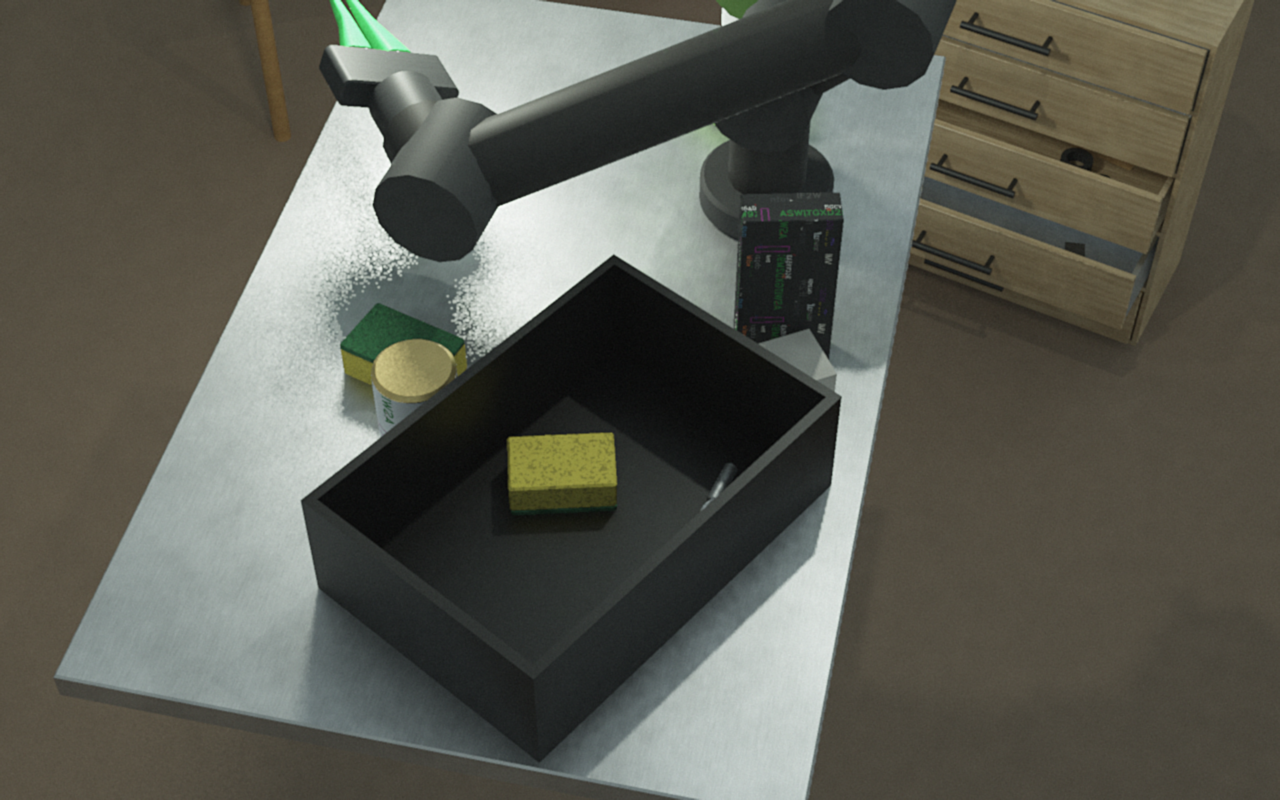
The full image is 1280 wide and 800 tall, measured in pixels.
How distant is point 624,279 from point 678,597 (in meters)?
0.318

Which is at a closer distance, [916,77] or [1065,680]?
[916,77]

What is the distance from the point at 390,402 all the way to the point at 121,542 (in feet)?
0.880

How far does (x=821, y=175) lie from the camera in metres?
2.003

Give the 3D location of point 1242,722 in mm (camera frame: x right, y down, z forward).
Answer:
(777, 416, 2577)

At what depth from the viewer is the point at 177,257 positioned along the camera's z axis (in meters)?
3.138

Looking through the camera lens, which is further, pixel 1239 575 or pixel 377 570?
pixel 1239 575

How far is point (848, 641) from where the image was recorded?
265.9 cm

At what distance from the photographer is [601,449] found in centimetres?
175.9

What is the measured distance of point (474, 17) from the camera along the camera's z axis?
2226mm

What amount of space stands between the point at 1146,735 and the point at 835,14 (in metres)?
1.210

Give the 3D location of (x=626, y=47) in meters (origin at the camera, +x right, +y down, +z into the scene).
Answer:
(-0.015, -0.387, 2.192)

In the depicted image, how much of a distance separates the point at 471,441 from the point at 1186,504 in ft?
4.592

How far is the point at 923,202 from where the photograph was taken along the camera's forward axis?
114.15 inches

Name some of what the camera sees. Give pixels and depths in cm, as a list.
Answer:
- sponge (562, 474): 174.0 cm

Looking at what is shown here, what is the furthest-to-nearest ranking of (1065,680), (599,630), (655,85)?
(1065,680), (655,85), (599,630)

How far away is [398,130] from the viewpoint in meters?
1.835

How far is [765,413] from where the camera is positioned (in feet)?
5.812
